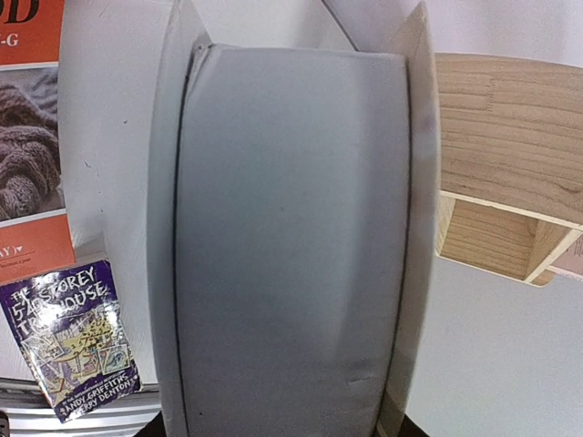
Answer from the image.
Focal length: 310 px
When adding a border on one side to centre the orange book @ column 35, row 237, which side is left without a border, right or left?
right
Which direction, right or left, do you sweep the orange book @ column 35, row 237 to get it farther from the gripper, as the camera sees it?
left
